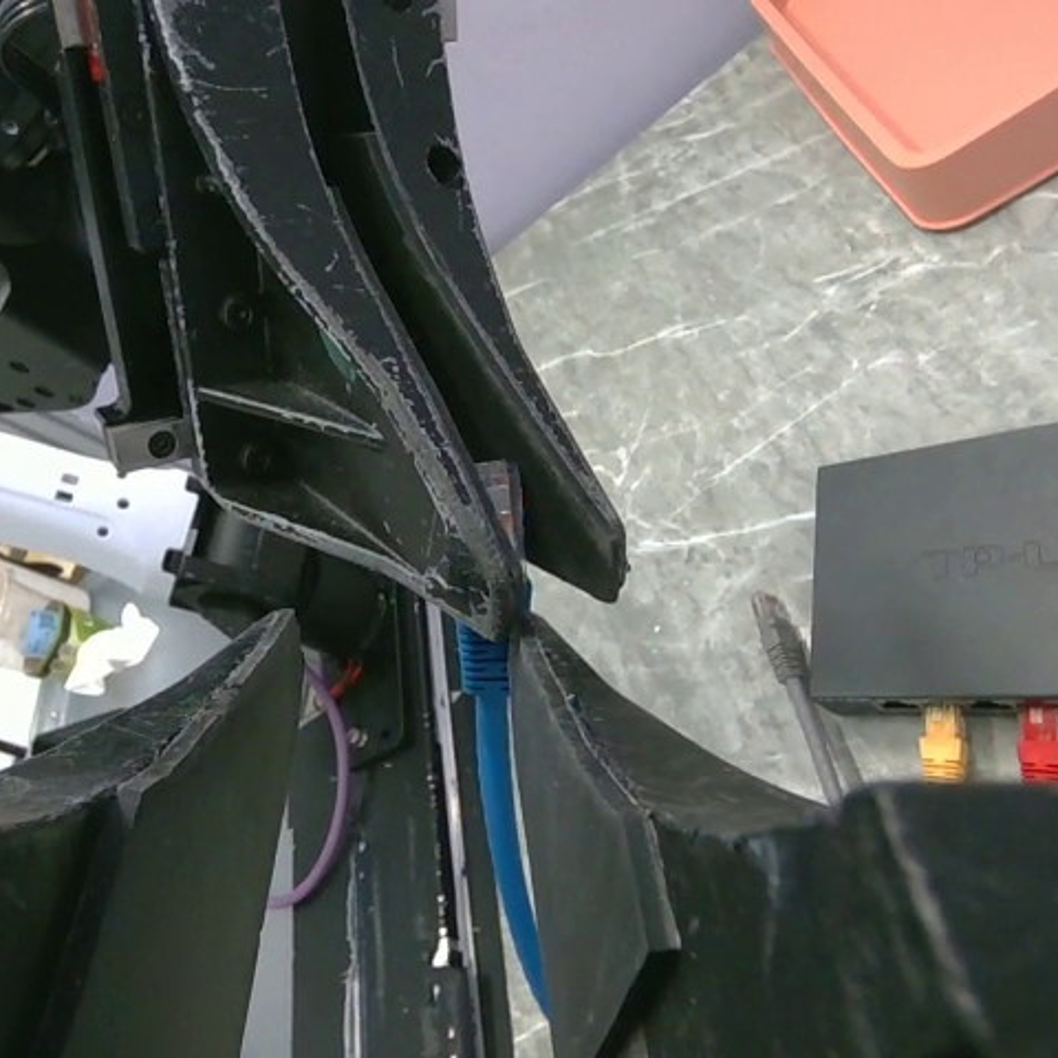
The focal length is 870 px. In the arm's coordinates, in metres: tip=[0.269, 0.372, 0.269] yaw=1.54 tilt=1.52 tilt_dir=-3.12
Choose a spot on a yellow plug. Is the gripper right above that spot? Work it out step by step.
Yellow plug: pixel (942, 743)
Spot straight below the gripper: (460, 661)
Error right in the image ≈ 0.025 m
Error up in the image ≈ 0.041 m (as if seen from straight overhead; perspective puts the point's pixel below the landing spot)
Image right, in the arm's axes = (cos(yaw), sin(yaw)) = (cos(1.54), sin(1.54)) = (0.031, 1.000)
Image up, in the arm's axes = (-sin(yaw), cos(yaw)) = (-1.000, 0.031)
Move = error right * image right + error up * image up = 0.025 * (0.031, 1.000) + 0.041 * (-1.000, 0.031) = (-0.040, 0.026) m
New position = tip + move = (0.269, 0.372) + (-0.040, 0.026) = (0.229, 0.398) m
Length of the move = sqrt((-0.040)^2 + 0.026^2) = 0.048 m
Lined up (within 0.02 m)? 0.048 >= 0.02, so no
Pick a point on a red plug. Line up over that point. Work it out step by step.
Red plug: pixel (1045, 750)
Spot straight below the gripper: (460, 661)
Error right in the image ≈ 0.053 m
Error up in the image ≈ 0.032 m (as if seen from straight overhead; perspective puts the point's pixel below the landing spot)
Image right, in the arm's axes = (cos(yaw), sin(yaw)) = (cos(1.54), sin(1.54)) = (0.031, 1.000)
Image up, in the arm's axes = (-sin(yaw), cos(yaw)) = (-1.000, 0.031)
Move = error right * image right + error up * image up = 0.053 * (0.031, 1.000) + 0.032 * (-1.000, 0.031) = (-0.030, 0.054) m
New position = tip + move = (0.269, 0.372) + (-0.030, 0.054) = (0.239, 0.426) m
Length of the move = sqrt((-0.030)^2 + 0.054^2) = 0.062 m
Already lined up (within 0.02 m)? 0.062 >= 0.02, so no
